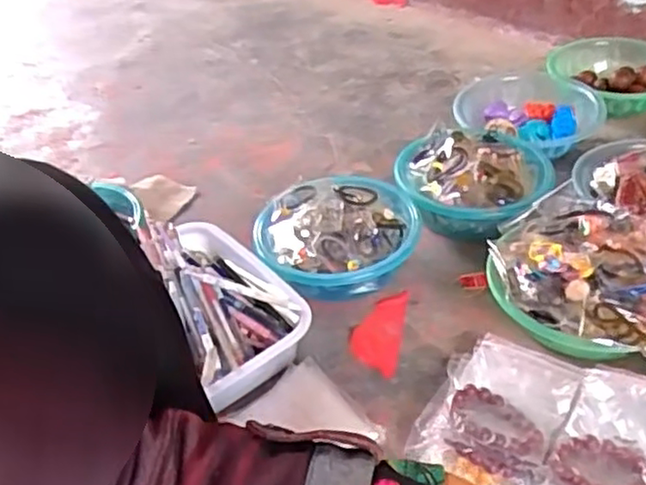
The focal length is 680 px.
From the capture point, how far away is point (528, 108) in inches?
46.70

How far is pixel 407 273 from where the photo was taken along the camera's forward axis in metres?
0.948

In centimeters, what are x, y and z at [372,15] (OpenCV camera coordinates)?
(13.0, -59.6, 179.7)

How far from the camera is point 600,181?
0.986 m

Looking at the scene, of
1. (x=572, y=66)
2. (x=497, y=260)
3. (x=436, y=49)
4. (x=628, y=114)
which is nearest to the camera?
(x=497, y=260)

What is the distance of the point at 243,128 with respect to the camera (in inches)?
52.85

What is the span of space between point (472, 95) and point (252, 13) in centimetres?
92.2

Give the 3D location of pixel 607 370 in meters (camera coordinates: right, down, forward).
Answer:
(0.303, 0.136, 0.728)

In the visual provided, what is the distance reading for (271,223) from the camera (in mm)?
988

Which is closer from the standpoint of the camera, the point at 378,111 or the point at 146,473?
the point at 146,473

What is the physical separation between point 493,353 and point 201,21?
1.416m

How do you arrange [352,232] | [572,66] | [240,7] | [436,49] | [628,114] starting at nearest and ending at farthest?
[352,232] → [628,114] → [572,66] → [436,49] → [240,7]

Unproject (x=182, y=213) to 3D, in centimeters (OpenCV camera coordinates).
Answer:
(-23.9, -4.9, 116.4)

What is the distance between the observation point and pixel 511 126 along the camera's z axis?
1167 millimetres

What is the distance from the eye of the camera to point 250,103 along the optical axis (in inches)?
56.36

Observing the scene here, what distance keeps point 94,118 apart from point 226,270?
792 millimetres

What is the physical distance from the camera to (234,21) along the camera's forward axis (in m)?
1.943

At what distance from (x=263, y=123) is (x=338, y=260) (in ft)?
1.803

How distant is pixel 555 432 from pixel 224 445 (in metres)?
0.453

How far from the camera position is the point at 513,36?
5.025 ft

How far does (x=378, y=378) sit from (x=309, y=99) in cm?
76.3

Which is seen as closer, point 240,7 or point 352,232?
point 352,232

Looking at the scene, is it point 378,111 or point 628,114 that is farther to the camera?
point 378,111
